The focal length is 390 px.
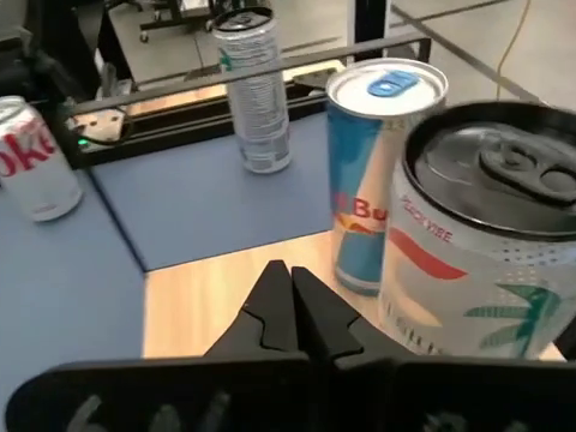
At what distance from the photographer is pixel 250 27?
0.330 meters

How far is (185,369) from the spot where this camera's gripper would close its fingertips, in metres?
0.076

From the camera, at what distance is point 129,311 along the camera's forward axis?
1.059 feet

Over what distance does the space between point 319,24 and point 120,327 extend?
303.2 centimetres

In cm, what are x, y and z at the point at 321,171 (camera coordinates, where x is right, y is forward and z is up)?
(3.5, 42.7, 4.9)

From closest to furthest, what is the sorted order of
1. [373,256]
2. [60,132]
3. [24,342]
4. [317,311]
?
[317,311]
[373,256]
[24,342]
[60,132]

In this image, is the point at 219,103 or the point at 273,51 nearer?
the point at 273,51

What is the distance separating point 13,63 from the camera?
373mm

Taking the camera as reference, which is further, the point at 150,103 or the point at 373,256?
the point at 150,103

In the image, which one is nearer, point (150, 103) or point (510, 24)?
point (150, 103)

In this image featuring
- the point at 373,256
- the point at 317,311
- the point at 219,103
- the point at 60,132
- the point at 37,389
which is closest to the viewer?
the point at 37,389

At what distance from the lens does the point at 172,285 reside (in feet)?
0.923

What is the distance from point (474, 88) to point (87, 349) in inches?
89.73

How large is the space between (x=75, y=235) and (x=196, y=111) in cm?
22.9

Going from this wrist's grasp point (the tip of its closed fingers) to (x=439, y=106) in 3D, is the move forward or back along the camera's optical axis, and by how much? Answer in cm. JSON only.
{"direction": "forward", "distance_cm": 6.0}

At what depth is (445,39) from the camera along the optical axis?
8.328 feet

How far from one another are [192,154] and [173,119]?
0.076 metres

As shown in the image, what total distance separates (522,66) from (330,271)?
2.445 meters

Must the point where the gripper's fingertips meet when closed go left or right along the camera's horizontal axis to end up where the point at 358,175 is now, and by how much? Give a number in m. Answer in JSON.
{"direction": "right", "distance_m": 0.031}

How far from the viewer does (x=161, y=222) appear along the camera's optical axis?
0.398 m

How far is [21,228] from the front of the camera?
1.351 feet

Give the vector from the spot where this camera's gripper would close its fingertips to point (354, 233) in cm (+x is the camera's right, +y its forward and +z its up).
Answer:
(3.4, 10.8, 1.0)

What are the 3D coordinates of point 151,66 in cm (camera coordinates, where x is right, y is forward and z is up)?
(-92.3, 257.1, 101.1)

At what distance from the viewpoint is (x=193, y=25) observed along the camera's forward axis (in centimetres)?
308.1

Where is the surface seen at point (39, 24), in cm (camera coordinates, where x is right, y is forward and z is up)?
(-30.1, 44.6, 23.2)

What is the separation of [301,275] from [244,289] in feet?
0.592

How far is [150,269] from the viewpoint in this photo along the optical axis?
354 mm
